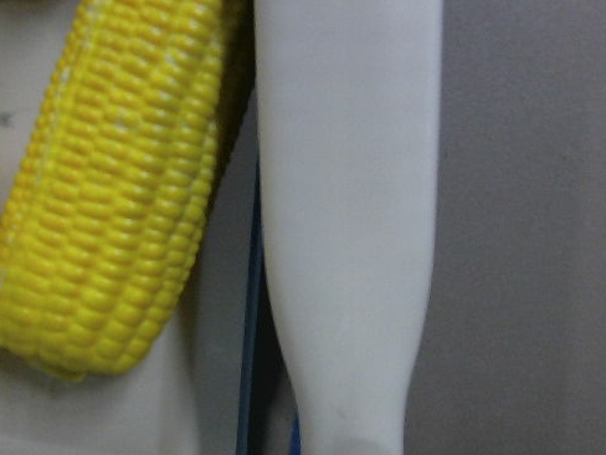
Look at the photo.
How much farther off is the spot at pixel 597,27 than the white brush handle at 349,199 (inches)? Roughly is fine. Don't use digits.
three inches
Tell me the distance from the camera to the spot at pixel 534,40. Give it in inches. Roughly is fine. Don't use digits.
eight inches
Am I right that the spot at pixel 497,90 is closer to the camera than the spot at pixel 298,344, or not?
no
Guess how far the spot at pixel 519,0 is from the lens. Give it in inches. Roughly is fine. Don't use digits.
eight inches
How far is the spot at pixel 560,220 from where the picture was taken (inches)? Roughly is fine. Don't use digits.
eight inches
Work out how far the spot at pixel 589,443 is from the camera's viewpoint. Give it in inches. Roughly is fine. Don't use digits.
eight inches
